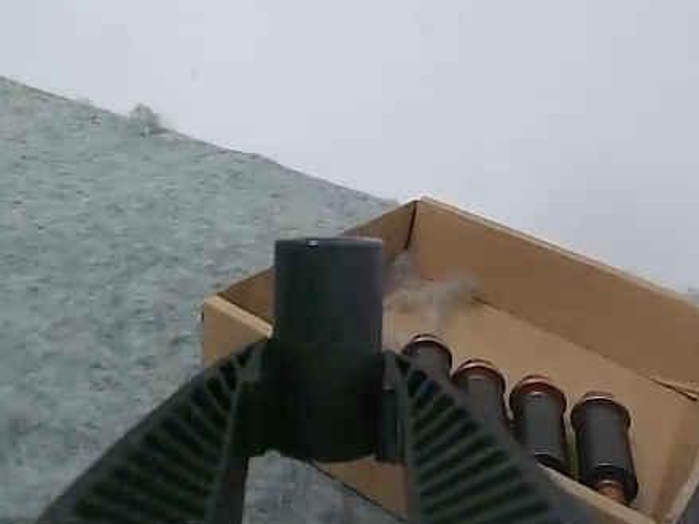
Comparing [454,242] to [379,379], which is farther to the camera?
[454,242]

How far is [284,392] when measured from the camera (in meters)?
0.126

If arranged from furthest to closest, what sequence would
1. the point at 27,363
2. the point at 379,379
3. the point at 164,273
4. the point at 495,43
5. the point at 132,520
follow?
the point at 495,43 → the point at 164,273 → the point at 27,363 → the point at 379,379 → the point at 132,520

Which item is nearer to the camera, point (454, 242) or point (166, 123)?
point (454, 242)

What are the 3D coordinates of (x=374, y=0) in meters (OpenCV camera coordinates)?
(0.017, -0.178, 0.479)

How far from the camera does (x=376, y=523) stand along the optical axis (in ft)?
0.733

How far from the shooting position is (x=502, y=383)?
10.91 inches

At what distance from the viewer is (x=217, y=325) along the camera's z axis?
261mm

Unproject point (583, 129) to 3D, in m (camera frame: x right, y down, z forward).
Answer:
(0.149, -0.084, 0.447)

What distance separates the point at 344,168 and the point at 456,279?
0.569 ft

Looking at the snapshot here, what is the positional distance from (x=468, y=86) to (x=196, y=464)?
0.412 metres

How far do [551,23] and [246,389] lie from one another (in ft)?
1.265

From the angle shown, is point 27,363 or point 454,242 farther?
point 454,242

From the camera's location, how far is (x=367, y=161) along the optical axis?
527mm

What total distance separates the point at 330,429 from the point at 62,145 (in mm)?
453

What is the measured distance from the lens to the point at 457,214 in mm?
386

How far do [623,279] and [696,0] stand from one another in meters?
0.177

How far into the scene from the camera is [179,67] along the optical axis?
57.6 centimetres

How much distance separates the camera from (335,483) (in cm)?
23.9

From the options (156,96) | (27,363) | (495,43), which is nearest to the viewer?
(27,363)

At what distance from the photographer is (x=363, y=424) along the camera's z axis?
0.126 metres

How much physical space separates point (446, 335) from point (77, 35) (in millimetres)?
444

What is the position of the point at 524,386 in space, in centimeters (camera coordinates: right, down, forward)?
(6.8, 4.8, 27.9)
